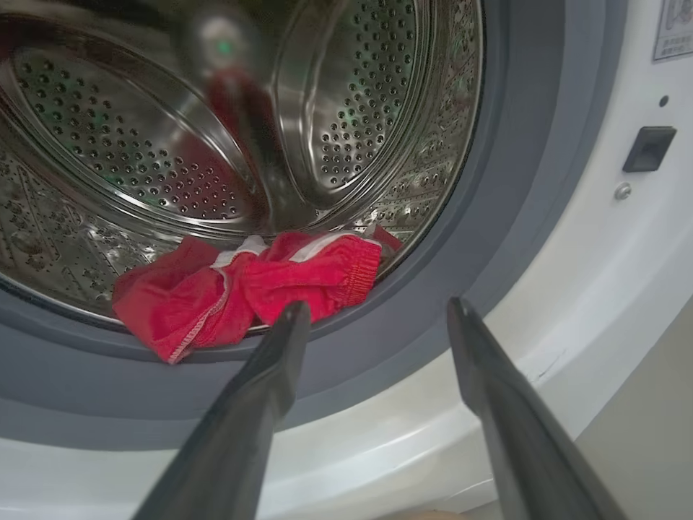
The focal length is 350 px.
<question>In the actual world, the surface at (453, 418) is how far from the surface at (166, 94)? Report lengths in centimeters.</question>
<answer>47.5 cm</answer>
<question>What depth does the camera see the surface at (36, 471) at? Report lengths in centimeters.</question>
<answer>19.5 cm</answer>
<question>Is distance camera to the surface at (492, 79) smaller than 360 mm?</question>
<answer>yes</answer>
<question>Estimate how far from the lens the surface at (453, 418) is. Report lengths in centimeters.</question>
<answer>26.2 cm</answer>
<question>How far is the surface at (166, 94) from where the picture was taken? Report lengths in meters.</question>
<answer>0.444 m</answer>
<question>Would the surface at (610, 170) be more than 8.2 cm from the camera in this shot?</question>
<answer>yes</answer>
